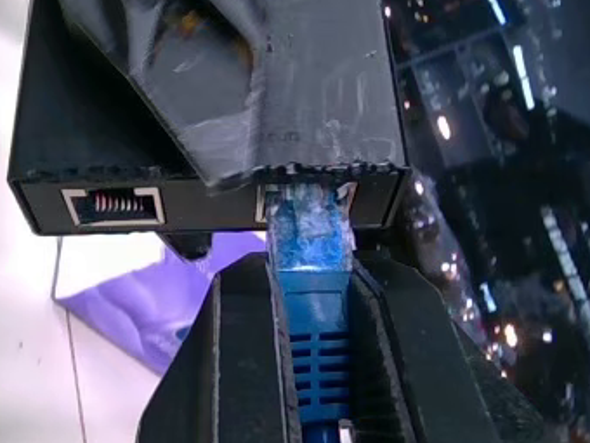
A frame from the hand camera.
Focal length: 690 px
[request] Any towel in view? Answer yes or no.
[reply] no
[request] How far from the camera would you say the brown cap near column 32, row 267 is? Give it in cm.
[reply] I don't see a brown cap.
